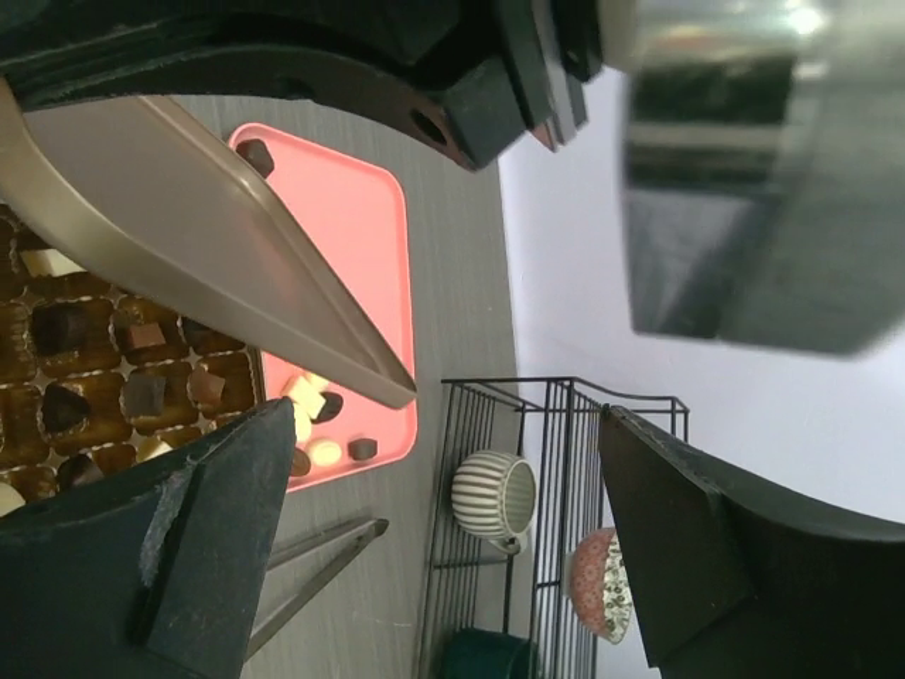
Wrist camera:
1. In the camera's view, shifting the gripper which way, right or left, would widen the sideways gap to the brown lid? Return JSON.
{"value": "right"}
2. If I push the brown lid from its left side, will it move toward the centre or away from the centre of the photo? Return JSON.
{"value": "toward the centre"}
